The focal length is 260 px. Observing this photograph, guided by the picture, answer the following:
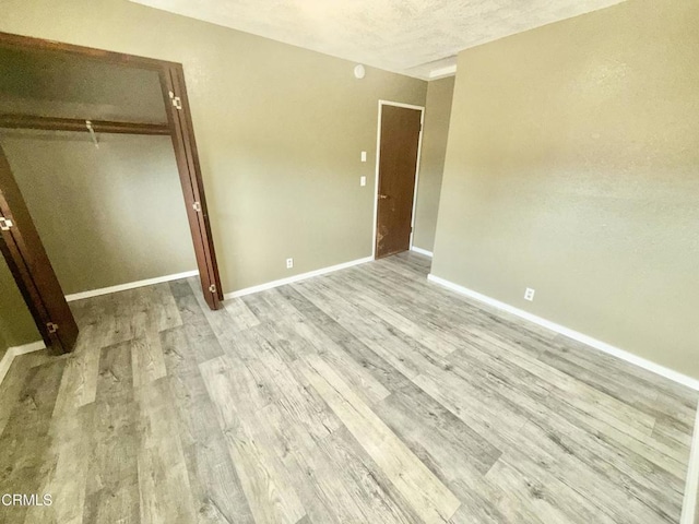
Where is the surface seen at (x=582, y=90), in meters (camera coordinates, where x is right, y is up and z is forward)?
(1.74, 1.29, 1.96)

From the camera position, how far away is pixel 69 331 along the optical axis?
6.87 feet

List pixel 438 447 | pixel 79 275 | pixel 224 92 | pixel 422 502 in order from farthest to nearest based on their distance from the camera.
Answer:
pixel 79 275, pixel 224 92, pixel 438 447, pixel 422 502

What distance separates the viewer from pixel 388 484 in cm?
127

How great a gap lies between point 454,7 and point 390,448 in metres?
2.84

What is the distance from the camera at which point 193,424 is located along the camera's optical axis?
1.53m

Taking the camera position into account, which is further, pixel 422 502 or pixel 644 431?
pixel 644 431

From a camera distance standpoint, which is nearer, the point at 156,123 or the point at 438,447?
the point at 438,447

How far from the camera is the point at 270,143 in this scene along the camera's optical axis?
267cm

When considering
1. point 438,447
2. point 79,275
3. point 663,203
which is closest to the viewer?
point 438,447

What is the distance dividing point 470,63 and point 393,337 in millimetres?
2697

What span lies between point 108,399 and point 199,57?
2.63 m

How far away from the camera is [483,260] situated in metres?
2.82

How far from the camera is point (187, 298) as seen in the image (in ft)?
9.43

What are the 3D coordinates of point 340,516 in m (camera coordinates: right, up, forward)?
(-0.04, -1.12, 1.15)

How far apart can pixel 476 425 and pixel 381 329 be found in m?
1.03

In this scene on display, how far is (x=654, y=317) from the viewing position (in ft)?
6.31

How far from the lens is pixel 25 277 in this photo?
1812 millimetres

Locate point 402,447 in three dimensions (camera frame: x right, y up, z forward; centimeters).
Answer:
(29, -101, 143)

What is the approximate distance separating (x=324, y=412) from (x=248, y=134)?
2.49m

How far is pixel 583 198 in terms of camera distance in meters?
2.08

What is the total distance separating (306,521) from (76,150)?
3618mm
